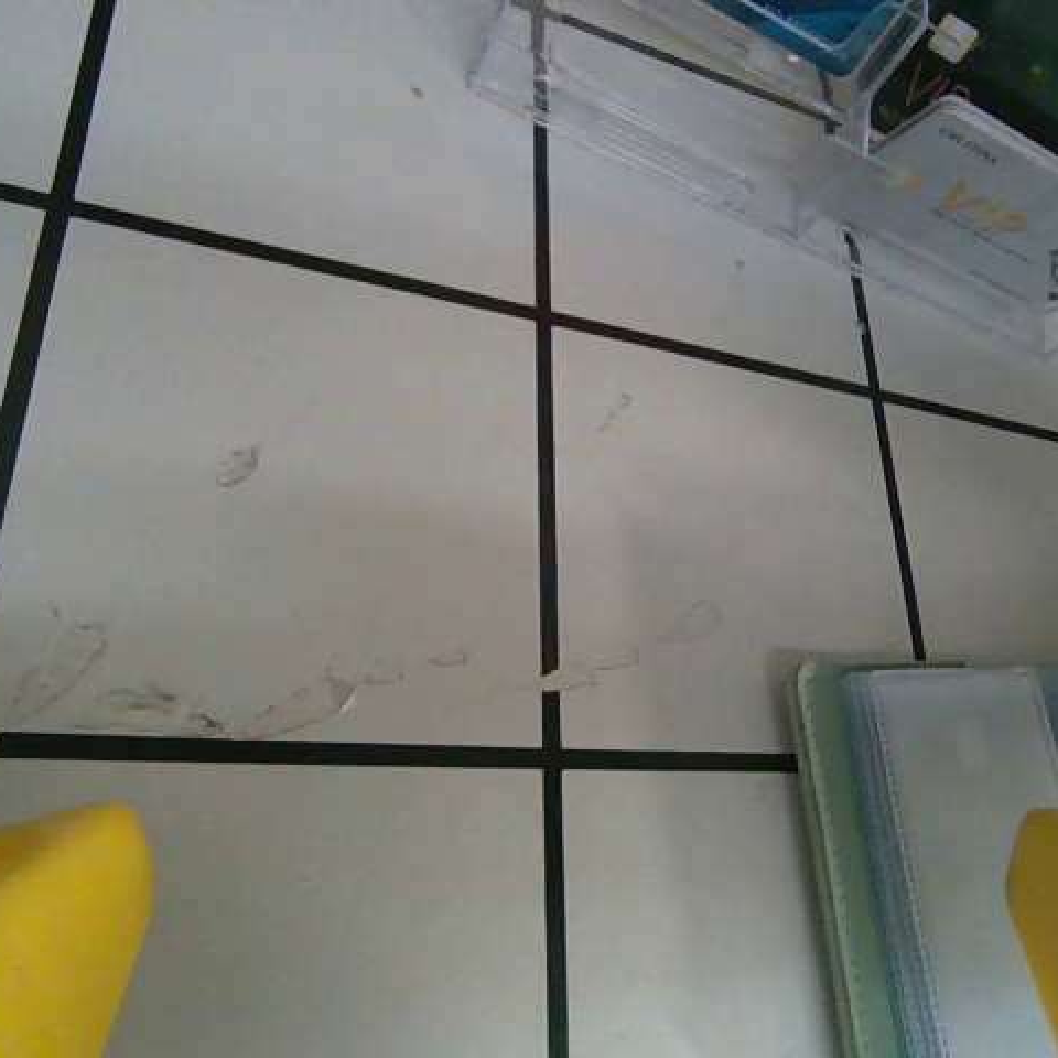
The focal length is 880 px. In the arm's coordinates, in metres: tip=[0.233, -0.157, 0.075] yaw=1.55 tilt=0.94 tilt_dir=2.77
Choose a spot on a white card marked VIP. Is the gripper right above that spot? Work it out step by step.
White card marked VIP: at (988, 210)
Spot straight below the gripper: (406, 867)
Gap right in the image ~ 0.130 m
Gap up in the image ~ 0.161 m
Image right, in the arm's axes = (cos(yaw), sin(yaw)) = (cos(1.55), sin(1.55)) = (0.021, 1.000)
Image up, in the arm's axes = (-sin(yaw), cos(yaw)) = (-1.000, 0.021)
Move = gap right * image right + gap up * image up = 0.130 * (0.021, 1.000) + 0.161 * (-1.000, 0.021) = (-0.158, 0.133) m
Goal = tip + move = (0.233, -0.157) + (-0.158, 0.133) = (0.075, -0.024) m
Distance to move = sqrt((-0.158)**2 + 0.133**2) = 0.207 m
Lined up (within 0.02 m)? 0.207 >= 0.02, so no
